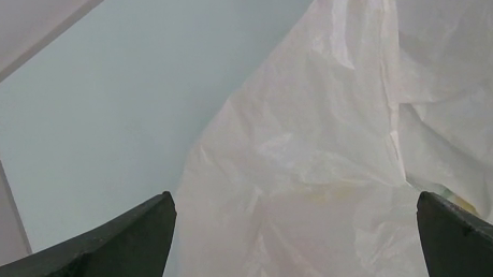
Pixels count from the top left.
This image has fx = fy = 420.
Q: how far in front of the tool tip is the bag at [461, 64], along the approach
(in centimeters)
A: 16.4 cm along the approach axis.
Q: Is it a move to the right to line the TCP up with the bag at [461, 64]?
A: Yes
